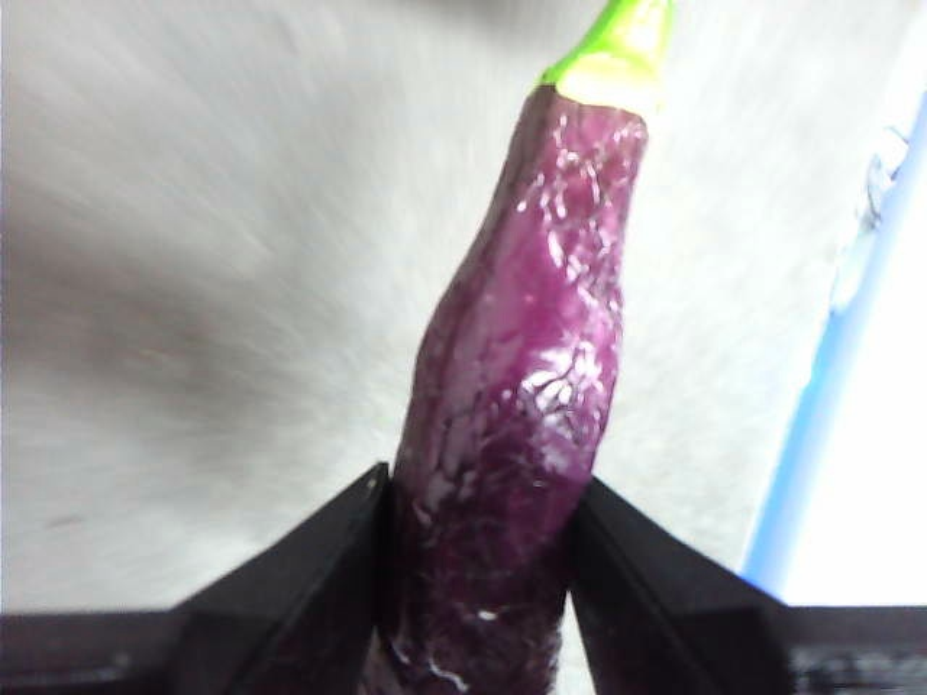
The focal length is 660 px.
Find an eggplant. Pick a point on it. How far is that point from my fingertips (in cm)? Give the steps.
Where the fingertips would meet: at (474, 481), depth: about 13.3 cm
Eggplant: at (527, 349), depth: about 9.7 cm
Forward = object depth - fingertip depth = 9.7 - 13.3 = -3.6 cm
Right of the fingertips: about 0.8 cm
Down from the fingertips: about -2.7 cm
Distance = sqrt(forward^2 + right^2 + down^2) = sqrt((-3.6)^2 + 0.8^2 + (-2.7)^2) = 4.6 cm
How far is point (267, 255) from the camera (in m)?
0.247
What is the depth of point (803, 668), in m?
0.052
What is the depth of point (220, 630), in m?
0.062
